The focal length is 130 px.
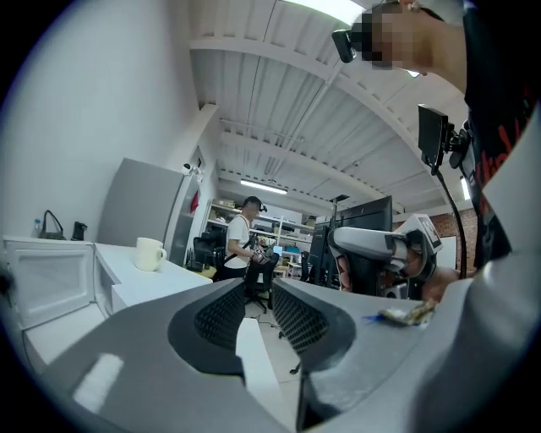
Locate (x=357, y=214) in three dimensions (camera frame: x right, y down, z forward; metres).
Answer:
(0.855, 0.004, 1.153)

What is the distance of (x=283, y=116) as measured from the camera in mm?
1654

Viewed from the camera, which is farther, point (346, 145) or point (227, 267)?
point (346, 145)

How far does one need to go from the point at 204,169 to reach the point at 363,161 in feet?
9.697

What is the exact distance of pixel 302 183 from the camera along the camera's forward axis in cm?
361.7

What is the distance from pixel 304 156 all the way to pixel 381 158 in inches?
60.42

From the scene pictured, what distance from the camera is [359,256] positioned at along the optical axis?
0.144 meters

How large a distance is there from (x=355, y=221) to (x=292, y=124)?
1709 mm

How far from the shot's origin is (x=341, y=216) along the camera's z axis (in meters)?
1.358

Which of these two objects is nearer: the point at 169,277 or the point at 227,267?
the point at 169,277

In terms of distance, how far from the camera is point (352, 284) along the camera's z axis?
0.147m

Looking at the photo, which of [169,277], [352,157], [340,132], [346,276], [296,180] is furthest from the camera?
[296,180]

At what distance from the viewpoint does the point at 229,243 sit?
4.223ft

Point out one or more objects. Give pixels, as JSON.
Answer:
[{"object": "cup", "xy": [150, 254]}]

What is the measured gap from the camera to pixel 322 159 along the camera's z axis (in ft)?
8.020

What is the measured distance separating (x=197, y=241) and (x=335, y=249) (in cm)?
250.1

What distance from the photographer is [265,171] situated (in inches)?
131.97

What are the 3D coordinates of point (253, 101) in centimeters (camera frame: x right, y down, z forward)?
(-27.3, -160.4, 147.1)
